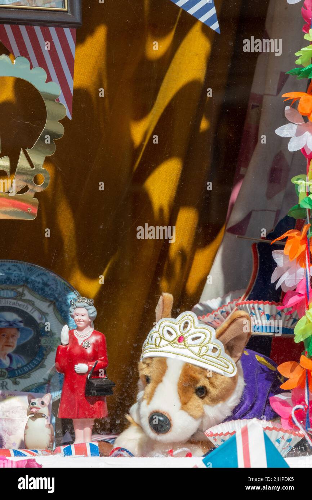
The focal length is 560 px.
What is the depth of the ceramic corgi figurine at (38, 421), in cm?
299.8
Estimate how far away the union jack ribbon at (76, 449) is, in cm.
302.9
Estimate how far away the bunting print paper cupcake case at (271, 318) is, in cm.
309.6
